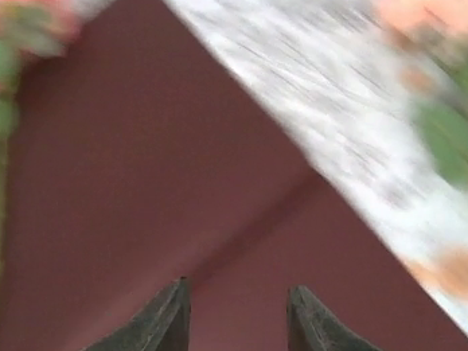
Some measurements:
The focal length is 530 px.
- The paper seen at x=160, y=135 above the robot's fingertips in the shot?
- Yes.
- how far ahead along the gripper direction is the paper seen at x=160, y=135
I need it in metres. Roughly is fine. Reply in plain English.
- The paper seen at x=160, y=135 is 0.28 m ahead.
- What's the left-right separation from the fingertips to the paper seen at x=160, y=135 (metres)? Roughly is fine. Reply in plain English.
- Something like 0.07 m left.
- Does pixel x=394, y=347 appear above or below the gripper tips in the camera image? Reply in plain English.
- Pixel x=394, y=347 appears below the gripper tips in the camera image.
